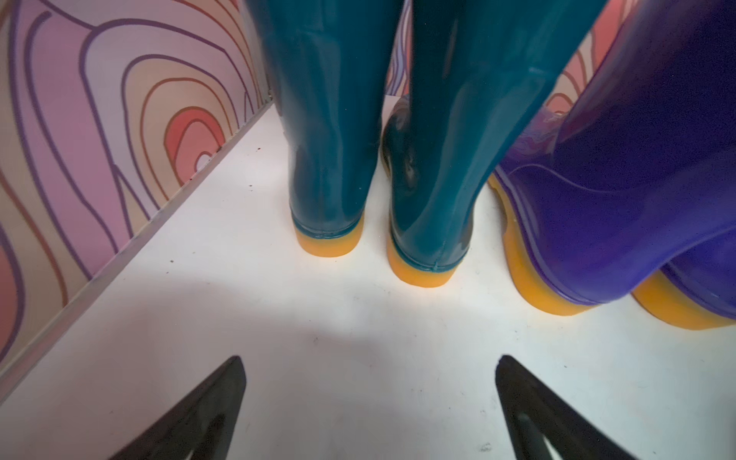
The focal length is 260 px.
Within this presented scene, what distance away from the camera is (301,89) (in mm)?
113

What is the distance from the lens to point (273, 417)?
0.147 meters

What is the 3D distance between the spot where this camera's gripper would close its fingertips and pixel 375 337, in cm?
8.4

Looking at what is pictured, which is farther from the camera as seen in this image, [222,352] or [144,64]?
[144,64]

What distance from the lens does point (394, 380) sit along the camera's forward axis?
16.1 centimetres

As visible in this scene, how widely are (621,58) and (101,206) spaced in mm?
405

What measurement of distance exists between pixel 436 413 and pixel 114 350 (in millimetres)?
206

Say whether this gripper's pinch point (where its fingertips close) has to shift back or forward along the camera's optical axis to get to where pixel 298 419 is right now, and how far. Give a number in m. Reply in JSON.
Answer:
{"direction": "forward", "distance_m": 0.052}

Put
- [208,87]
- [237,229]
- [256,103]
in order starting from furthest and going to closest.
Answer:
[256,103]
[208,87]
[237,229]

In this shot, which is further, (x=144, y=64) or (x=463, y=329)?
(x=144, y=64)

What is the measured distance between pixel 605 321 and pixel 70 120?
0.444 metres

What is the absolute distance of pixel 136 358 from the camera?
0.534 ft

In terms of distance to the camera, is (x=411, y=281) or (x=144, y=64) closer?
(x=411, y=281)

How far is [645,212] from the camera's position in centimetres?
12.1

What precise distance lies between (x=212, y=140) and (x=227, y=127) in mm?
35

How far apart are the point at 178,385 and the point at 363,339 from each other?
0.377 ft

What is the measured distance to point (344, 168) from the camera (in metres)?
0.154

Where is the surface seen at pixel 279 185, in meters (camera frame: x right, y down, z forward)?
(-0.092, -0.039, 0.265)

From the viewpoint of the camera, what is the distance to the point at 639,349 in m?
0.180

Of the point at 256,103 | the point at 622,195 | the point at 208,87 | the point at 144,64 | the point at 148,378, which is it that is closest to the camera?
the point at 622,195

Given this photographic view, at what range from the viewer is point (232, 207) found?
0.793 feet

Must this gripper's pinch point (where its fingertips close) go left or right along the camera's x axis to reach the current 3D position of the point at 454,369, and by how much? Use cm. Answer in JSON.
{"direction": "right", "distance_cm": 5.5}

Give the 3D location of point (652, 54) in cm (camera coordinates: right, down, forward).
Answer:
(13.3, -7.6, 12.0)

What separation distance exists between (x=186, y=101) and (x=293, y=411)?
1.115ft

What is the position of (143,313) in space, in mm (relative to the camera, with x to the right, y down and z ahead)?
(-158, 57, 180)

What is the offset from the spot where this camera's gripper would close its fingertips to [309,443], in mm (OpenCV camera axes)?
(-33, 61, 45)

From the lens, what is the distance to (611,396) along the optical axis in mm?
161
